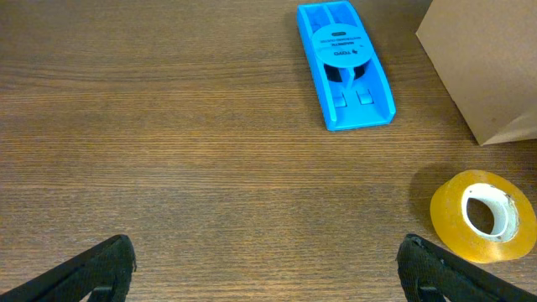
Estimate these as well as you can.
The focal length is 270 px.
* **the box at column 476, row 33 left/right from fingers:** 151 mm right
* **the box depth value:** 196 mm
* **fingertip centering move for the yellow tape roll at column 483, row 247:** 127 mm right, 49 mm down
* **forward distance from fingertips along the gripper's pointing direction to the yellow tape roll:** 47 mm
* **required vertical gripper shift to the box, wrist frame:** 63 mm up
